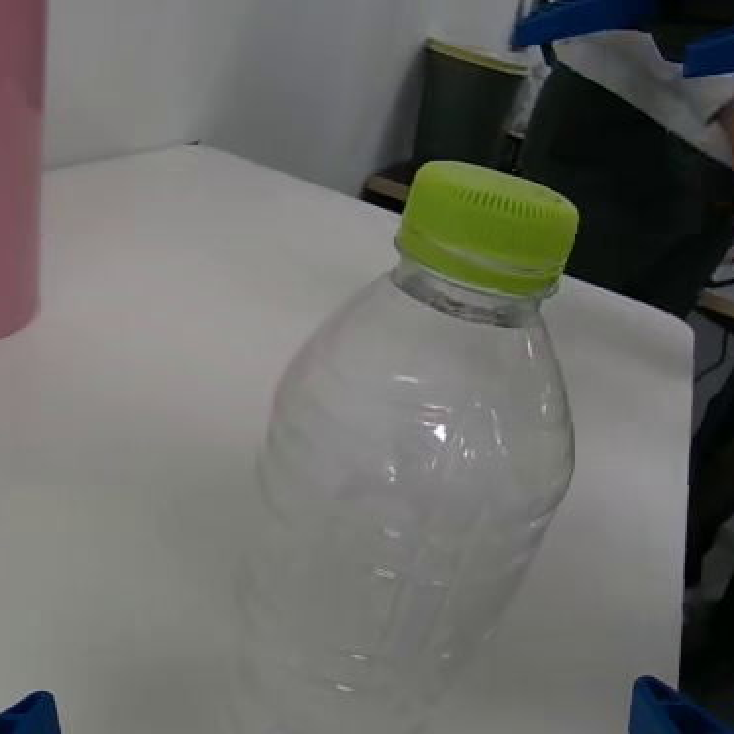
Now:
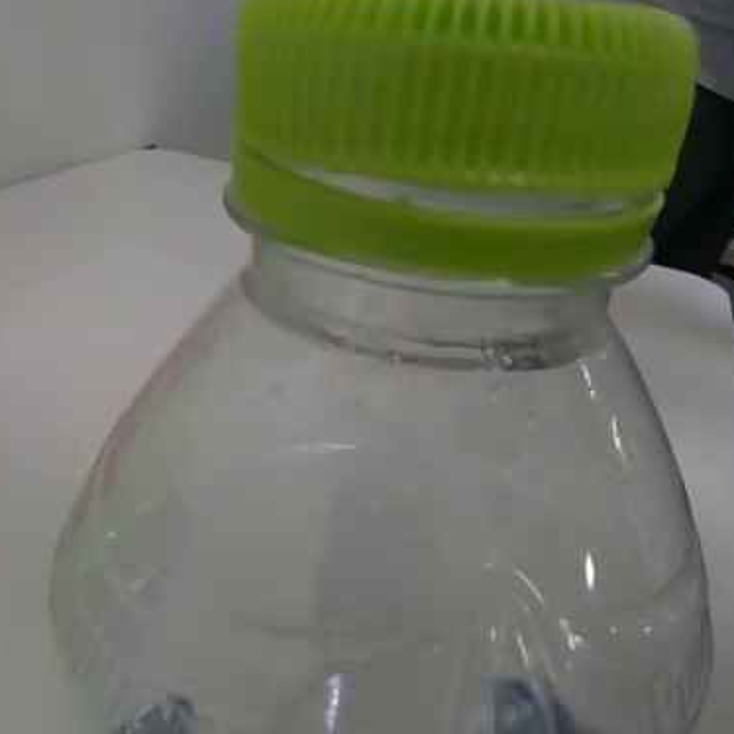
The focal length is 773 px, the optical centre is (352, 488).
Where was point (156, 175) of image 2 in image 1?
[200, 170]
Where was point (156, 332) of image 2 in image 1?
[197, 306]
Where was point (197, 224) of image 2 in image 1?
[235, 218]
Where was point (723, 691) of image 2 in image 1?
[618, 623]
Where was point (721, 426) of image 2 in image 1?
[661, 437]
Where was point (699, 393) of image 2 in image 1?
[649, 409]
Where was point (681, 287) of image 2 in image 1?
[653, 321]
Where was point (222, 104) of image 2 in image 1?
[264, 111]
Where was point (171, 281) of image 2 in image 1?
[211, 265]
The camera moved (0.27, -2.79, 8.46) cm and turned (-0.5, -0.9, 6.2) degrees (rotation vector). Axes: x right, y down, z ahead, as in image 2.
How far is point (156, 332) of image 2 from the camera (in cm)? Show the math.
In image 1: (197, 306)
Lens distortion: small
Corrected for the turn = (197, 306) rotated by (0.5, 0.9, -6.2) degrees = (190, 317)
Shift in x = 190 - 156 = 34 px
Pixels from centre = 190 - 352 = -162 px
Depth = (focal length * move right - pixels from centre * move ahead) / shift = (773 * 0.27 - (-162) * 8.46) / 34 = (208.71 - (-1370.52)) / 34 = 1579.23 / 34 = 46.4 cm
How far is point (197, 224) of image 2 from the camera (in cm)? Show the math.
In image 1: (235, 218)
Lens distortion: small
Corrected for the turn = (235, 218) rotated by (0.5, 0.9, -6.2) degrees = (218, 225)
Shift in x = 218 - 197 = 21 px
Pixels from centre = 218 - 352 = -134 px
Depth = (focal length * move right - pixels from centre * move ahead) / shift = (773 * 0.27 - (-134) * 8.46) / 21 = (208.71 - (-1133.64)) / 21 = 1342.35 / 21 = 63.9 cm
